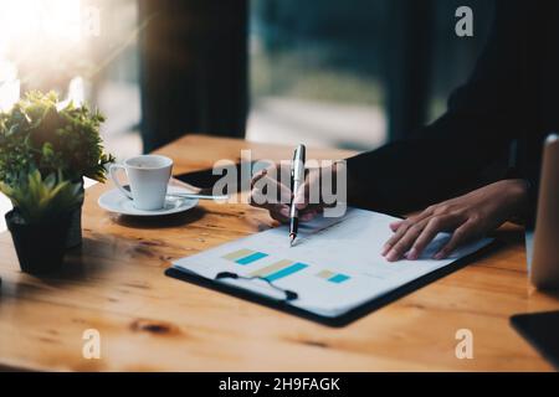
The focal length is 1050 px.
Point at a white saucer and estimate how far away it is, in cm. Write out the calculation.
Pixel: (129, 209)
Edges: (98, 202), (196, 202)
Size in the image = 196 - 98 = 98 px
Physical size: about 13.3 cm
Depth = focal length * physical size / size in the image = 1050 * 13.3 / 98 = 142.5 cm
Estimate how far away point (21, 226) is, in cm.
119.4
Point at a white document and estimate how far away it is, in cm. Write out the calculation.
Pixel: (322, 263)
Edges: (173, 266), (488, 241)
Size in the image = sqrt((488 - 173)^2 + (266 - 241)^2) = 316 px
Physical size: about 36.8 cm
Depth = focal length * physical size / size in the image = 1050 * 36.8 / 316 = 122.3 cm
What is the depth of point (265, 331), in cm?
107.7
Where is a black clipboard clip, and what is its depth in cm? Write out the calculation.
Pixel: (270, 283)
Edges: (218, 273), (298, 295)
Size in the image = sqrt((298 - 218)^2 + (295 - 273)^2) = 83 px
Physical size: about 9.0 cm
Depth = focal length * physical size / size in the image = 1050 * 9.0 / 83 = 113.9 cm
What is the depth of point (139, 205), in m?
1.403
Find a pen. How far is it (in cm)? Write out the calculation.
Pixel: (295, 187)
Edges: (291, 246), (299, 145)
Size in the image = sqrt((299 - 291)^2 + (246 - 145)^2) = 101 px
Physical size: about 13.6 cm
Depth = focal length * physical size / size in the image = 1050 * 13.6 / 101 = 141.4 cm
